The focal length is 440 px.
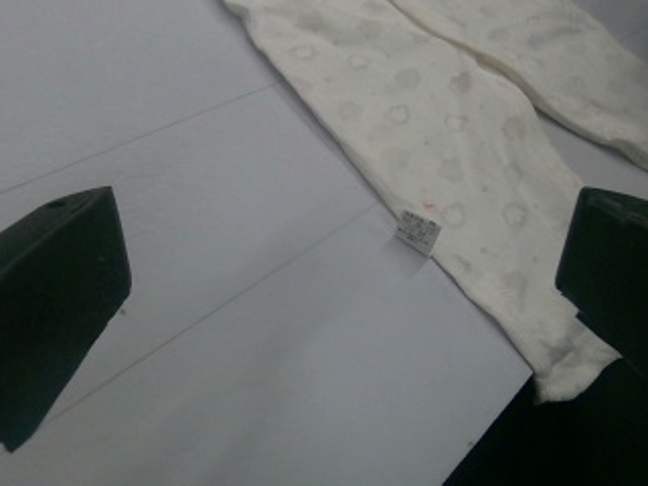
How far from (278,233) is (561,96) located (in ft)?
0.740

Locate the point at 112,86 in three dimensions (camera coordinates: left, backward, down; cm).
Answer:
(10.7, -21.8, -7.9)

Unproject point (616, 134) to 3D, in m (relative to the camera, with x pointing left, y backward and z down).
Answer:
(-0.191, -0.290, -0.071)

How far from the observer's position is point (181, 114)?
0.221m

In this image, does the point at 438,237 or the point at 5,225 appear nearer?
the point at 5,225

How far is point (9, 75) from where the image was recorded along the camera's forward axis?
205 millimetres

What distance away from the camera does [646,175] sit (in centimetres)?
29.2

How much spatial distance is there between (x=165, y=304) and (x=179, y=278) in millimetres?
13

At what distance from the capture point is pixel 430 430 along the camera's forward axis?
0.176 metres

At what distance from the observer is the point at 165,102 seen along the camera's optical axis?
0.222 m

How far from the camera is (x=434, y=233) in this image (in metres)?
0.202

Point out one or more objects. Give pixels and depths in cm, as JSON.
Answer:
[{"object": "small white label", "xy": [418, 231], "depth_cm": 20.7}]

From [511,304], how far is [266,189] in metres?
0.130

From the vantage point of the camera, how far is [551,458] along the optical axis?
18.4cm

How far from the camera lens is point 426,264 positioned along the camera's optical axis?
0.216 m

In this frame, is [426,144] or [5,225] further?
[426,144]

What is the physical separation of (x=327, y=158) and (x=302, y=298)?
8.1cm

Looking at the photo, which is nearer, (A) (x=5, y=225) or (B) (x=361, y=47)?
(A) (x=5, y=225)
